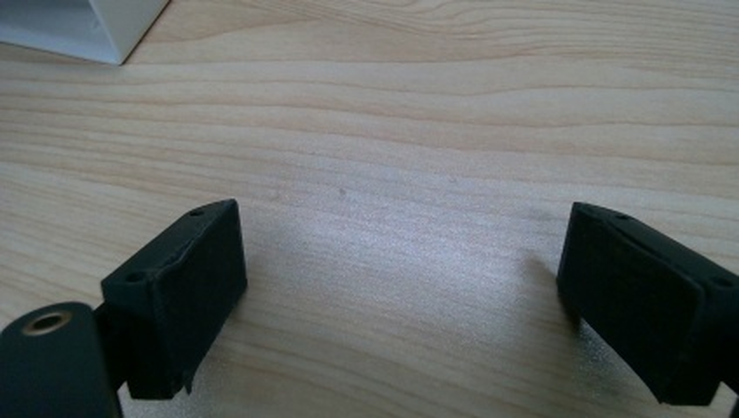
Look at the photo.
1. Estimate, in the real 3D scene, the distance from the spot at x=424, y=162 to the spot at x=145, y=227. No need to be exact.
8 centimeters.
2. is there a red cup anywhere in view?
No, there's no red cup in view.
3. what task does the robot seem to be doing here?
Unclear, no object being handled
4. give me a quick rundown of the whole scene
Two black gripper fingers are spread apart over a light wood-grain surface, with nothing between them. Part of a white, box-like object with an open side shows in the top left corner. The rest of the surface is clear.
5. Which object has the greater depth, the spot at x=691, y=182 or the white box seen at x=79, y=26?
The white box seen at x=79, y=26.
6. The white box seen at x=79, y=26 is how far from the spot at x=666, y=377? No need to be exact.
20 centimeters.
